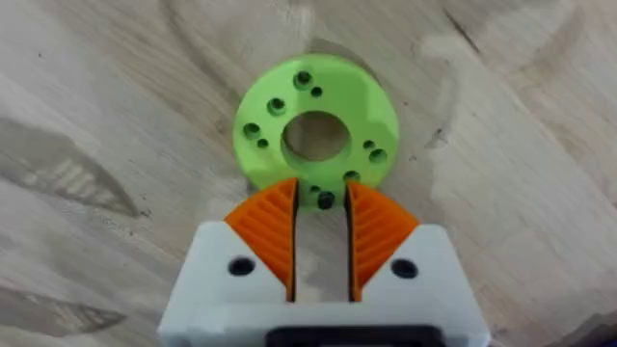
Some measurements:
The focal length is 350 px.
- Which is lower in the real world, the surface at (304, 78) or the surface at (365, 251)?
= surface at (304, 78)
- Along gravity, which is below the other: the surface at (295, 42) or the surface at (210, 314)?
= surface at (295, 42)
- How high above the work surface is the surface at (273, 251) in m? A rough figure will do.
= 0.11
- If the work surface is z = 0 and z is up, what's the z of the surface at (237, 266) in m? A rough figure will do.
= 0.11
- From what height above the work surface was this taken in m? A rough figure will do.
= 0.19
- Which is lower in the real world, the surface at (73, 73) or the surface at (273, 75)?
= surface at (73, 73)
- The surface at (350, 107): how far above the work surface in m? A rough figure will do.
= 0.02
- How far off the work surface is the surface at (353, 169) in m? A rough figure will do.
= 0.02
